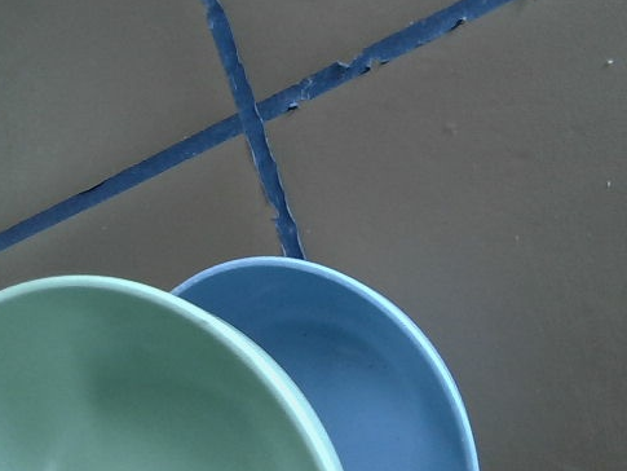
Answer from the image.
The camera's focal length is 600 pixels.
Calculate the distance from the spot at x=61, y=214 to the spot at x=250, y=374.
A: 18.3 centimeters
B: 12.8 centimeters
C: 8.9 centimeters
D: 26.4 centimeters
A
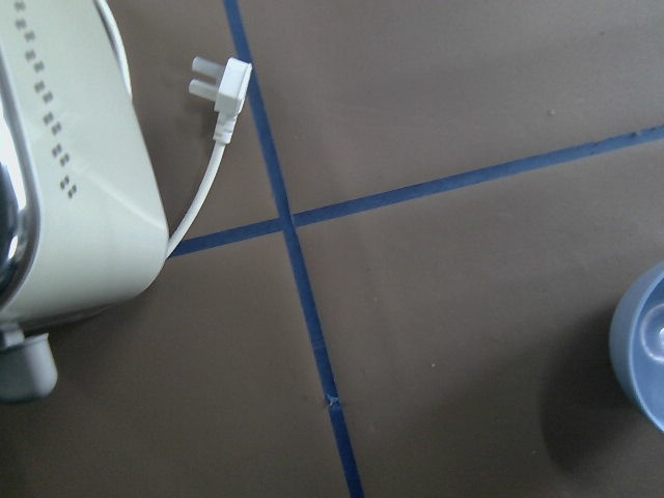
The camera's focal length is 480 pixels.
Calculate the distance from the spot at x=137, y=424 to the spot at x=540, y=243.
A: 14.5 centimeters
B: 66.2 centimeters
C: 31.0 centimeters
C
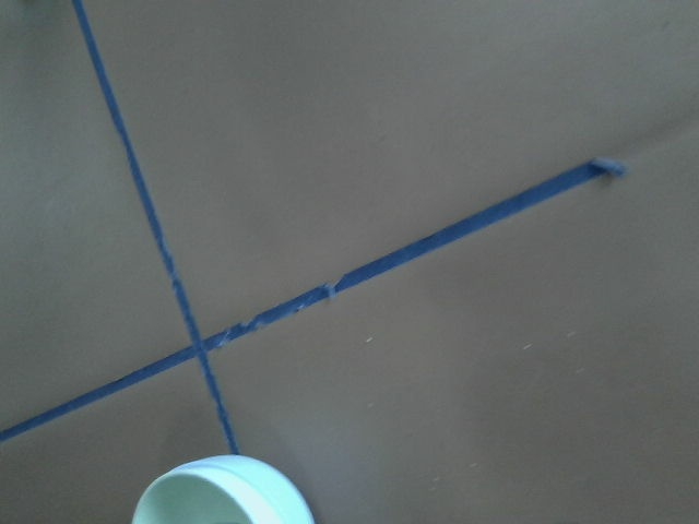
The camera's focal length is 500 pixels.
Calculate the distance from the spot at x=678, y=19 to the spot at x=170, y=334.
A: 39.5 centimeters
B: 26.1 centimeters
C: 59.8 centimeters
A
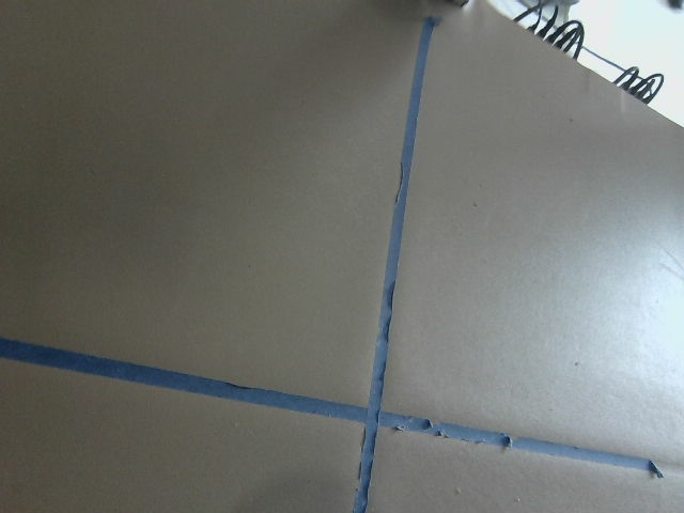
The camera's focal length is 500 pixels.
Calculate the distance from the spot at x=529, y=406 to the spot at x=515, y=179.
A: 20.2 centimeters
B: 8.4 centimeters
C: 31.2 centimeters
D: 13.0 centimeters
A
